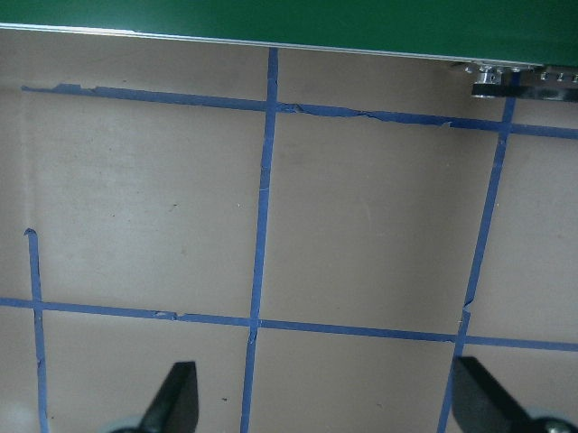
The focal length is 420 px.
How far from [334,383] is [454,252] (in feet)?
0.683

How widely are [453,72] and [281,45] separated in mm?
183

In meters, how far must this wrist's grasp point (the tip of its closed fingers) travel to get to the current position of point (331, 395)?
0.379

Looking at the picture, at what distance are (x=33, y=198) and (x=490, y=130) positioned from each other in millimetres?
482

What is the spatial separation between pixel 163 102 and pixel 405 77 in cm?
24.3

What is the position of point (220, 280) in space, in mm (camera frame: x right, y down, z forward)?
(-78, 72, 468)

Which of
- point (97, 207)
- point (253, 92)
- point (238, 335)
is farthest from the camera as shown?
point (238, 335)

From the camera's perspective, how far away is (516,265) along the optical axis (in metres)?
0.462

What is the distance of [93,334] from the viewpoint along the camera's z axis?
485 mm

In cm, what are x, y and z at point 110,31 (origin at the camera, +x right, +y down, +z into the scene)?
(-14.5, -14.9, 33.6)

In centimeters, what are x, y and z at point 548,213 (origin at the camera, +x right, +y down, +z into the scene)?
(27.5, -0.3, 44.7)

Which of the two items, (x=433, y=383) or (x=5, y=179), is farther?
(x=433, y=383)

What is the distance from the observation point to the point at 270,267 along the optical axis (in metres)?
0.463

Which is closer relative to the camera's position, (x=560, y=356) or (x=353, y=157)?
(x=353, y=157)

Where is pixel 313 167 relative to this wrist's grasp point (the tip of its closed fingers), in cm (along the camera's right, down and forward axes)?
(1.2, -10.9, 27.6)

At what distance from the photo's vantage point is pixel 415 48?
13.31 inches

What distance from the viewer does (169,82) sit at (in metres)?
0.416

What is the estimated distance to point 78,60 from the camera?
411mm

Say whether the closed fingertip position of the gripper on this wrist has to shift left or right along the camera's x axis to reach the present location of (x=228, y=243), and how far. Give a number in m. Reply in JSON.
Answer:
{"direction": "left", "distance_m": 0.080}

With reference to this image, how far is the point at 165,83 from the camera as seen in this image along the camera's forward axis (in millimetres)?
416

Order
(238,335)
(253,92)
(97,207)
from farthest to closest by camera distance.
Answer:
1. (238,335)
2. (97,207)
3. (253,92)

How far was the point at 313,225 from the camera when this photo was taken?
0.452 meters

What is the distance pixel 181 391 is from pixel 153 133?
350 mm

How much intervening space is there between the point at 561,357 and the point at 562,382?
0.034 meters

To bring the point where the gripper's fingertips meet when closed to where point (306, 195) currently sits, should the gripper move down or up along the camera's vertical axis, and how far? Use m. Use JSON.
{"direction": "up", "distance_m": 0.080}

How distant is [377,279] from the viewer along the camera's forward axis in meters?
0.466
